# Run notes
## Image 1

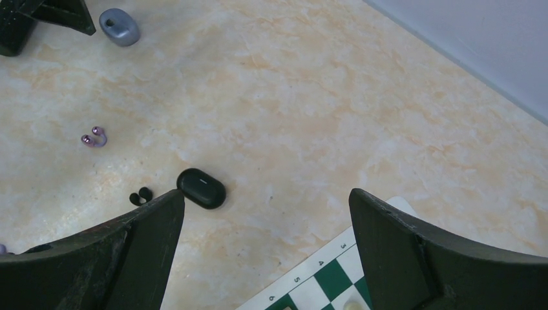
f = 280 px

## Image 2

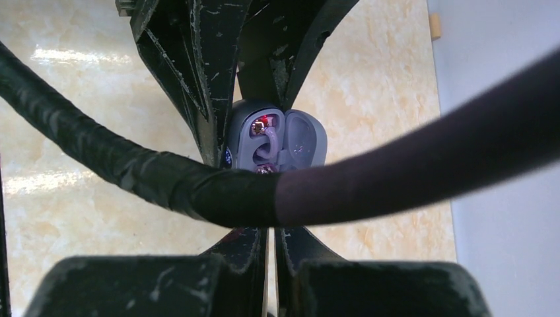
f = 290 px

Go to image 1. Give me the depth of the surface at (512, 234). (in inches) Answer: About 15.5 inches.
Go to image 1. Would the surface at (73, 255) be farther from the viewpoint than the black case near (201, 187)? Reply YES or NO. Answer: NO.
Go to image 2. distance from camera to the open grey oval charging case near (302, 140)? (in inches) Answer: About 5.7 inches.
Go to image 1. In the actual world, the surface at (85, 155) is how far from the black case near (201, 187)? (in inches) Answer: About 6.7 inches.
